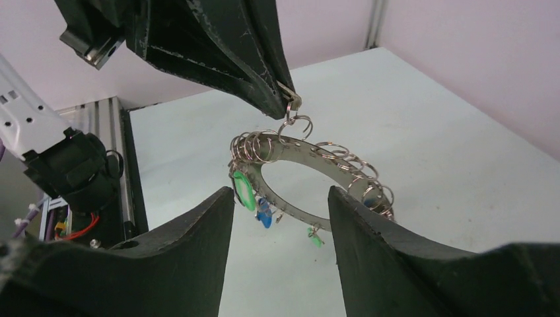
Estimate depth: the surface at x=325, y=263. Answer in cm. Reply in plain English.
I'd say 40 cm.
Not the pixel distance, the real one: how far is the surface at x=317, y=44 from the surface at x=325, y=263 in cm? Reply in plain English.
Roughly 64 cm.
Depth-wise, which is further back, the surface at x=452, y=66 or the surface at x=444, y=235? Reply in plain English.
That would be the surface at x=452, y=66.
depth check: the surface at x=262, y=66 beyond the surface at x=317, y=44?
Nope
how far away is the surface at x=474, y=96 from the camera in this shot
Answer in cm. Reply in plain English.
Its depth is about 64 cm.
